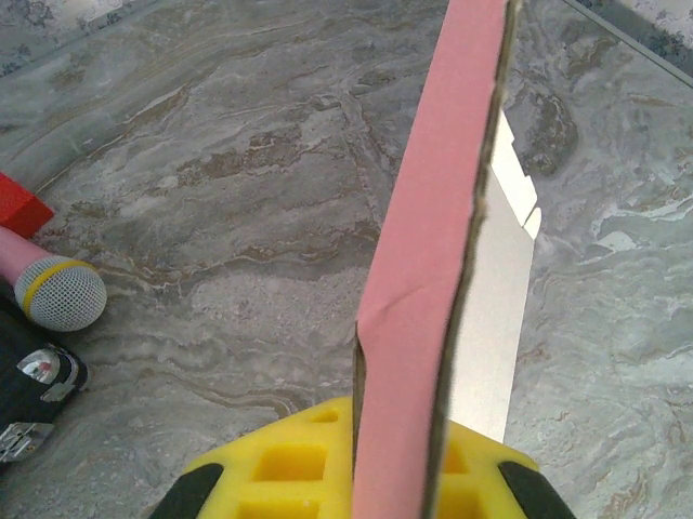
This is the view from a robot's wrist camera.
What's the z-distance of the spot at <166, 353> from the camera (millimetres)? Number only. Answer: 317
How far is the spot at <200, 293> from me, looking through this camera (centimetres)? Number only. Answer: 33.6
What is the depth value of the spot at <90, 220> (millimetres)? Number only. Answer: 354
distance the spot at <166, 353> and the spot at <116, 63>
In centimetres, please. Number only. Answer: 30.3
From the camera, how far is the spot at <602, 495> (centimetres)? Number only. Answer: 29.9
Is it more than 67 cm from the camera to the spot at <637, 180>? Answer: no
